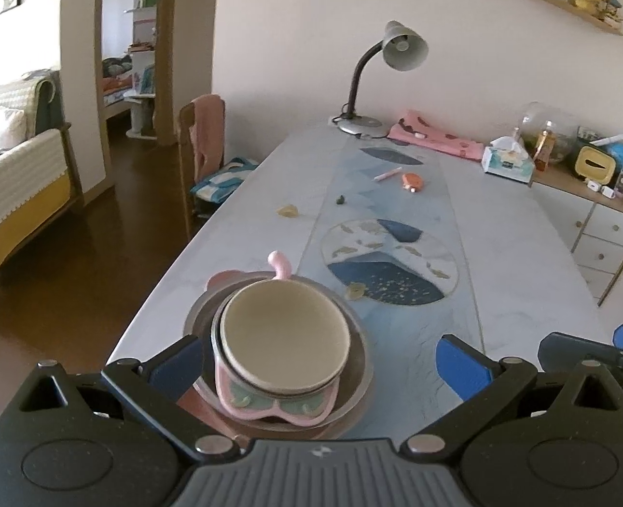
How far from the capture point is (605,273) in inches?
44.77

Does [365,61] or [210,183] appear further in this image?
[210,183]

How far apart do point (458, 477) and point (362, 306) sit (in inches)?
18.80

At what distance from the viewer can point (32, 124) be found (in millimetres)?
1425

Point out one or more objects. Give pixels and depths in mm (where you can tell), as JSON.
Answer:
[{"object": "worktop", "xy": [507, 230], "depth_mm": 761}, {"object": "pink dish", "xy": [275, 401], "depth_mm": 282}, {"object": "brownish plate", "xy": [246, 427], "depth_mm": 278}, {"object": "metal bowl", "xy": [357, 354]}, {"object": "tissue box", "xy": [507, 159], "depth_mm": 999}, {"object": "blue patterned runner", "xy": [391, 262], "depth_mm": 613}]

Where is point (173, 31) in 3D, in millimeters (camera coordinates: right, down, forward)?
(-1154, -1820, 2414)

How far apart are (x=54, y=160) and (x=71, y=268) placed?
0.603 metres

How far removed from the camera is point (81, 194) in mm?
1855

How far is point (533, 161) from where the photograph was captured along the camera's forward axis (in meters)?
1.001

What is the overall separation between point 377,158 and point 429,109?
505mm

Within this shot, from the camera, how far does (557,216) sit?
107.0cm

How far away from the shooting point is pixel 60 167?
1613 mm

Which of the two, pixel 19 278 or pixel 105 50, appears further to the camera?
pixel 105 50

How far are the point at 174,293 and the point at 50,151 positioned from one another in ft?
5.484

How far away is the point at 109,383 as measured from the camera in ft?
0.252

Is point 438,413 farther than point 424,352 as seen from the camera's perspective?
No

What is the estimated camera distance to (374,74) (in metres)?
1.284

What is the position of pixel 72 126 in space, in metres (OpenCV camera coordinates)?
(-1.449, -0.757, 1.733)
